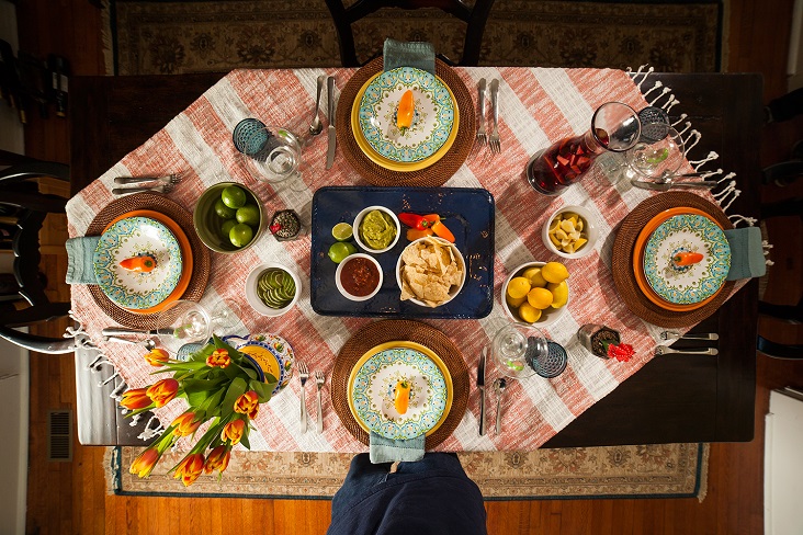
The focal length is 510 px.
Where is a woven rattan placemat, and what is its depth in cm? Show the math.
Location: (182, 223)
Edges: (147, 328), (156, 194)
Size in the image = √((156 − 147)² + (328 − 194)²) = 134 px
Real size ≈ 36.0 cm
Depth = focal length × real size ÷ size in the image = 510 × 36.0 ÷ 134 = 137.0 cm
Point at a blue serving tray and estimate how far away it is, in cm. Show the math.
Location: (415, 200)
Edges: (312, 252), (492, 248)
Size in the image = √((492 − 312)² + (252 − 248)²) = 180 px
Real size ≈ 47.0 cm
Depth = focal length × real size ÷ size in the image = 510 × 47.0 ÷ 180 = 133.2 cm
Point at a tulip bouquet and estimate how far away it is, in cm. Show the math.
Location: (207, 400)
Edges: (140, 476), (247, 355)
Size in the image = √((247 − 140)² + (476 − 355)²) = 162 px
Real size ≈ 32.9 cm
Depth = focal length × real size ÷ size in the image = 510 × 32.9 ÷ 162 = 103.6 cm
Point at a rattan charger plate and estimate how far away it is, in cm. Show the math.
Location: (410, 177)
Edges: (337, 128), (473, 138)
Size in the image = √((473 − 337)² + (138 − 128)²) = 136 px
Real size ≈ 35.9 cm
Depth = focal length × real size ÷ size in the image = 510 × 35.9 ÷ 136 = 134.6 cm
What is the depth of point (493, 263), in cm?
133.5
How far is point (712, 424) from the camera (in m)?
1.439
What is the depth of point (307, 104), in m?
1.388
